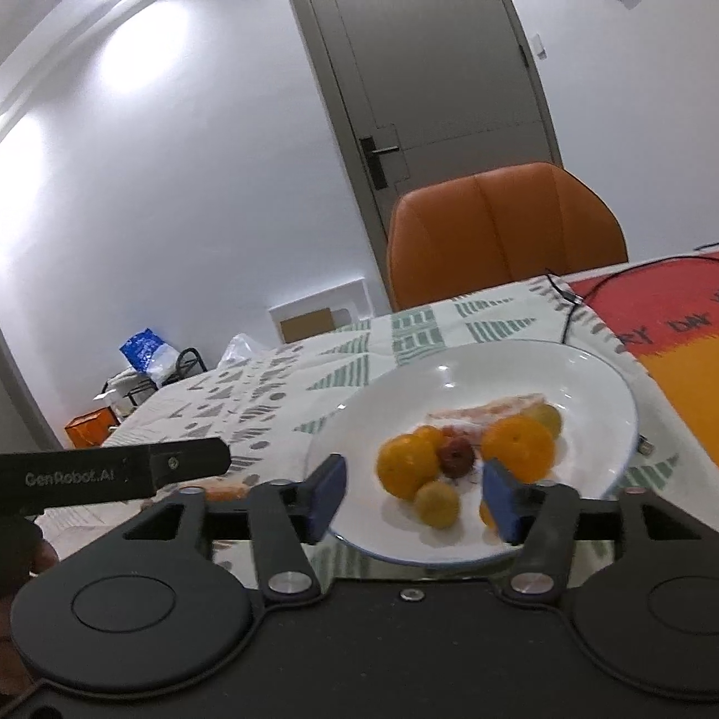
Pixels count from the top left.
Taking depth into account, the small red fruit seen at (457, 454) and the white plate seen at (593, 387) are 98 mm apart.
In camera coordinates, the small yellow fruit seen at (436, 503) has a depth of 215 mm.
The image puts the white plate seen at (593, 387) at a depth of 249 mm.
